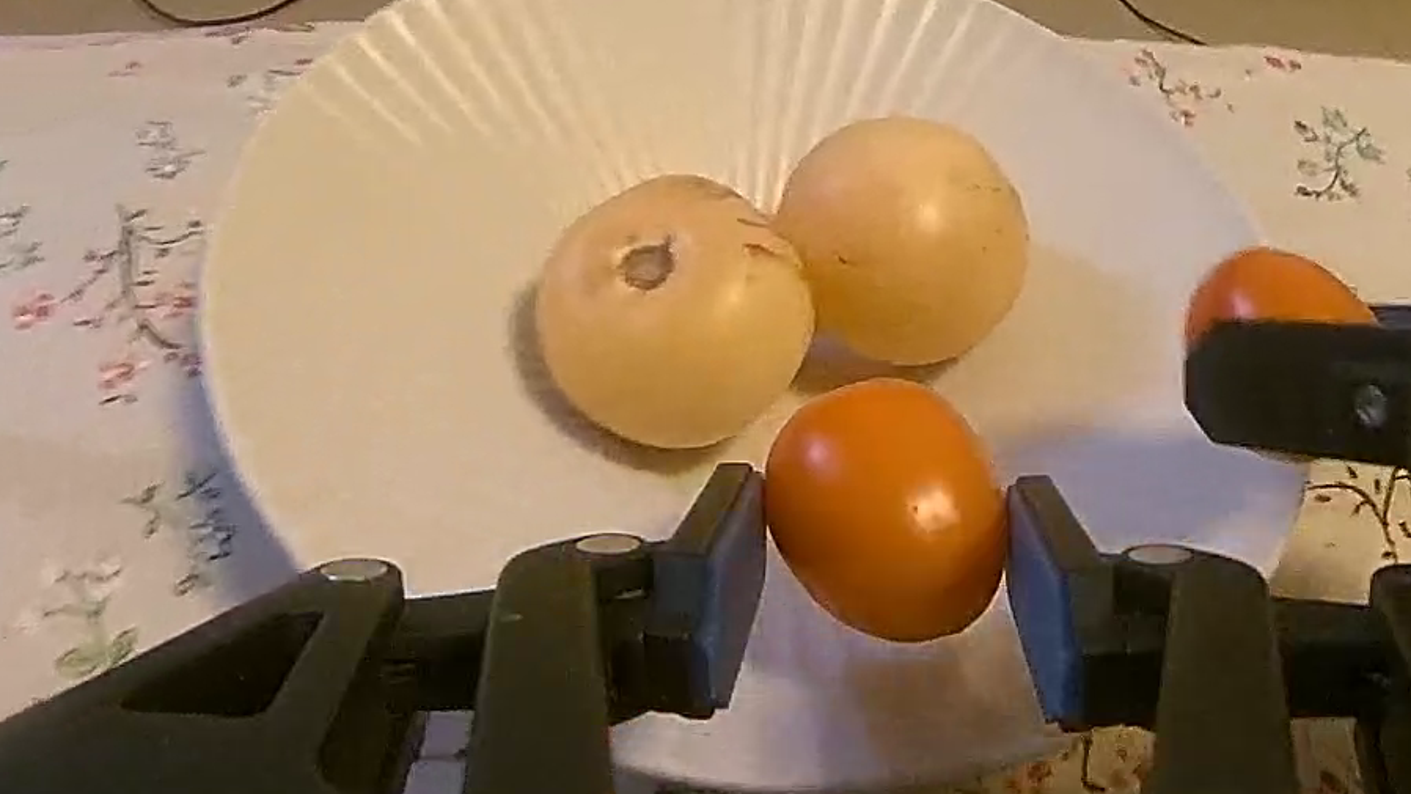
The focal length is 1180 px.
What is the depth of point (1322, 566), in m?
0.229
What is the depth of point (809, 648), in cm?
16.9
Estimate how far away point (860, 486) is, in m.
0.140
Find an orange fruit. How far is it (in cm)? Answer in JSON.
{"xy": [888, 507], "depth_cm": 13.9}
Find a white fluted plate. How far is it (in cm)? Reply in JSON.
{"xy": [417, 161], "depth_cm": 22.8}
